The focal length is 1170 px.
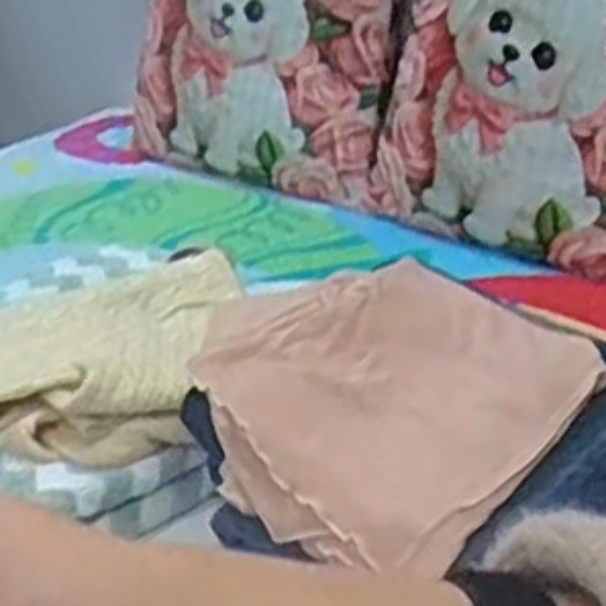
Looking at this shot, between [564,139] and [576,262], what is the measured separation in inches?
4.63

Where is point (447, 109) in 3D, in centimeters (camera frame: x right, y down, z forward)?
(14.0, -18.6, 114.8)

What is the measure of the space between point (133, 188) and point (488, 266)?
0.459m

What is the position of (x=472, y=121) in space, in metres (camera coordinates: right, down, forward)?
(0.161, -0.172, 1.126)

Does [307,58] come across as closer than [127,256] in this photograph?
No

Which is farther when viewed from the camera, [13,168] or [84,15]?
[84,15]

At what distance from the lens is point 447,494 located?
27.82 inches

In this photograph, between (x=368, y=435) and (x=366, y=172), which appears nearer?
(x=368, y=435)

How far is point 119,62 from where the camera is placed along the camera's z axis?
187.2 centimetres

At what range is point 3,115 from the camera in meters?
1.919

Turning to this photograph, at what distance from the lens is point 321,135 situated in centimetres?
129.5

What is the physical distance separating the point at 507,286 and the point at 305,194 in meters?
0.307

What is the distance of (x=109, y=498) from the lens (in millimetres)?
833

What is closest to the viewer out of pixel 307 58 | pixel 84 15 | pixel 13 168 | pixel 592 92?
pixel 592 92

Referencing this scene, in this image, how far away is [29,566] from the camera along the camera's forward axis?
0.737ft

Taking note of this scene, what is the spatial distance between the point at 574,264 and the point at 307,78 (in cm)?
36.5

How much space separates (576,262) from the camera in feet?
3.634

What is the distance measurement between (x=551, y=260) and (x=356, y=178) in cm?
27.3

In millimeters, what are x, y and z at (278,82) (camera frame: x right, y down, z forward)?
(-25, -235, 1298)

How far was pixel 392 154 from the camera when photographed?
48.26 inches

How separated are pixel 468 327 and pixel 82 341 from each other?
29.7 centimetres

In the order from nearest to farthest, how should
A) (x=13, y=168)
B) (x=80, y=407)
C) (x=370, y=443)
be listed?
(x=370, y=443), (x=80, y=407), (x=13, y=168)

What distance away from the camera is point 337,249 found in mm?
1196
